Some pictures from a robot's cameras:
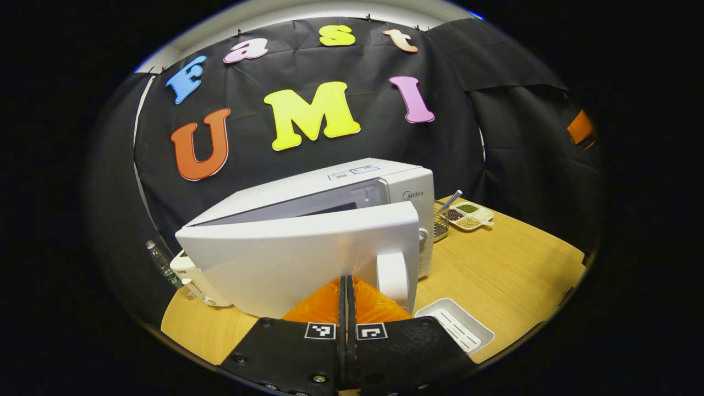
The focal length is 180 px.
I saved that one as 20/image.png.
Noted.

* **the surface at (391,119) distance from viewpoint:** 654mm
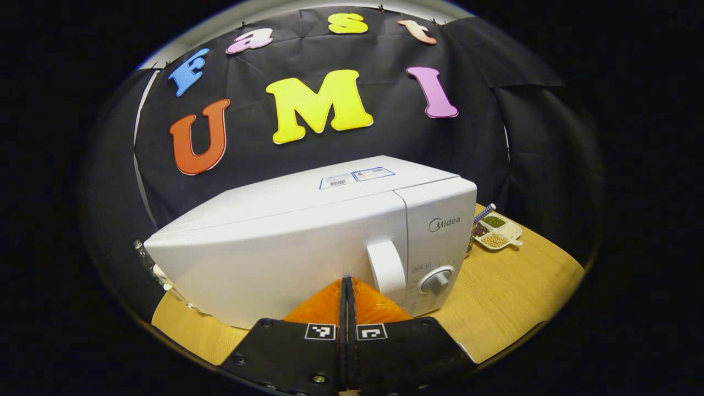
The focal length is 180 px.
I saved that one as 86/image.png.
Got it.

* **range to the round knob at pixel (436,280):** 144mm
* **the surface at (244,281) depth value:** 124mm
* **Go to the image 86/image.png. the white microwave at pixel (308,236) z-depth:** 114mm
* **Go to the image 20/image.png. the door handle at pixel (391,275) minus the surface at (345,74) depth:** -463mm
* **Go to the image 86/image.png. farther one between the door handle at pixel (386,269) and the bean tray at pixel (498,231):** the bean tray
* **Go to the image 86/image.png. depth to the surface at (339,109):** 528mm
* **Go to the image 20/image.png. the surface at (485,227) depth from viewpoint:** 370mm
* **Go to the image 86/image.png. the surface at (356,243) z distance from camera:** 120mm
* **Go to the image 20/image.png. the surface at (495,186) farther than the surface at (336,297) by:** 578mm
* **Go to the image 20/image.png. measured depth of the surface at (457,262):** 302mm
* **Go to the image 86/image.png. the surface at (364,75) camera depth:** 497mm
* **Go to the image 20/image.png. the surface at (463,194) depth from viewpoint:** 764mm
